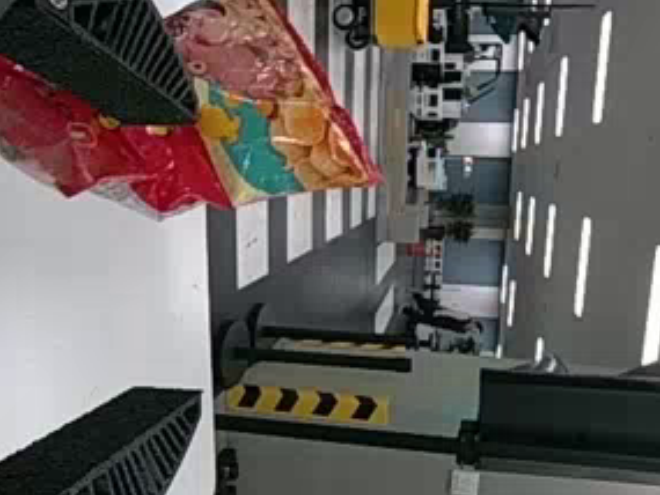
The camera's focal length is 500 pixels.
i need the depth for pixel <591, 262>
A rough figure will do. -> From the viewpoint of this photo, pixel <591, 262> is 562 centimetres away.
Pixel <556, 105> and pixel <424, 438>: which one is nearer to the camera? -> Between pixel <556, 105> and pixel <424, 438>, the lens is nearest to pixel <424, 438>.
From the camera's point of view, which is nearer: pixel <644, 359> or pixel <274, 320>? -> Comparing how far pixel <644, 359> and pixel <274, 320> are from the camera, the nearer is pixel <274, 320>.
Camera distance of pixel <429, 366>? A rough figure will do. -> Pixel <429, 366> has a depth from the camera of 274 centimetres.
If I drew a straight line from pixel <556, 105> to pixel <424, 438>, how long would it be? A rough figure will do. -> Measured point to point, pixel <556, 105> and pixel <424, 438> are 803 centimetres apart.
I need the actual distance from pixel <429, 366> to pixel <591, 262>, not the on-screen one. A rough figure will do. -> As the crow flies, pixel <429, 366> to pixel <591, 262> is 386 centimetres.
Length of the straight line joining pixel <251, 167> and pixel <644, 359>? A rough figure will do. -> The segment joining pixel <251, 167> and pixel <644, 359> has a length of 445 centimetres.
